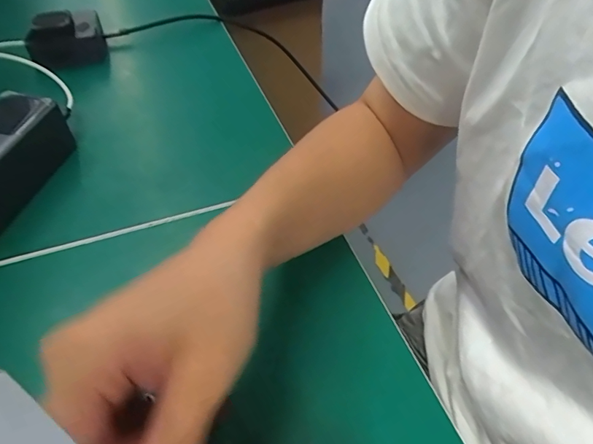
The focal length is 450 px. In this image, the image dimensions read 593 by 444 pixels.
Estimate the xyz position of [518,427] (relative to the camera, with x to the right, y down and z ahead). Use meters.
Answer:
(0.141, 0.130, 0.289)

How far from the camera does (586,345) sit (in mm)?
221

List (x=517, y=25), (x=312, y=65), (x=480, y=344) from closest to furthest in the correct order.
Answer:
(x=517, y=25)
(x=480, y=344)
(x=312, y=65)

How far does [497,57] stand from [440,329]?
10.53 inches

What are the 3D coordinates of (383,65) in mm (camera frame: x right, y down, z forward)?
(59, -107, 310)

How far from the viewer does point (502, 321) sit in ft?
1.015

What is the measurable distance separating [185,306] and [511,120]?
192 mm

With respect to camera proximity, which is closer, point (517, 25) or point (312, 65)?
point (517, 25)

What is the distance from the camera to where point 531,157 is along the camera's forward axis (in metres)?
0.223

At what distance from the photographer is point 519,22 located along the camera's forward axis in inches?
9.06

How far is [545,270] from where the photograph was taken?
230mm

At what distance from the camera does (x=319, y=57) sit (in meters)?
1.347

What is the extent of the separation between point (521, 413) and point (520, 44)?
22.2 centimetres

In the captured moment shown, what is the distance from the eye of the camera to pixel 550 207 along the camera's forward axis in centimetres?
21.5

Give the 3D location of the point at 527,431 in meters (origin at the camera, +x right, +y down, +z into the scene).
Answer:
(0.142, 0.129, 0.281)

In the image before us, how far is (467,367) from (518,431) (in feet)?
0.221

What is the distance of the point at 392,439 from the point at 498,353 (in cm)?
12.1

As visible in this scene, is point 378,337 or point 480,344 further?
point 480,344

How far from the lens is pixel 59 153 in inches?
15.63

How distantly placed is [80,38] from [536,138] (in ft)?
1.686

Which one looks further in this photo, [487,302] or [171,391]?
[487,302]

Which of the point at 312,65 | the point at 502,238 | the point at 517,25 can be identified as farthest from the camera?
the point at 312,65

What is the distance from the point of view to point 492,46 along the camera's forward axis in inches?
9.64
